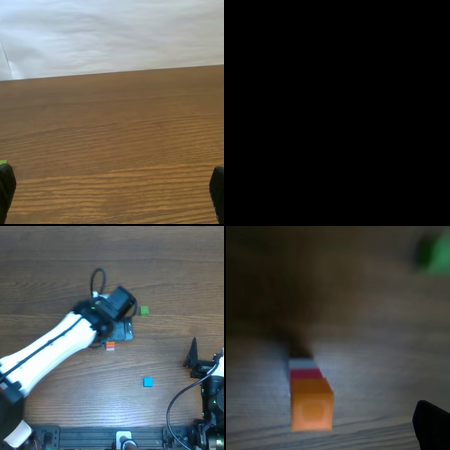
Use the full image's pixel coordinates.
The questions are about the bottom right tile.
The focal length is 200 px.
**My fingers vs the red cube seen at <305, 374>: how far apart, left to right? Round it.**
1 centimeter left.

**Operator here: in the gripper camera, should I jog up or down to aim at the green cube seen at <443, 251>?**
Up.

**How far away is the orange cube seen at <310, 405> from the hand's fingertips? Round it.**
3 centimeters.

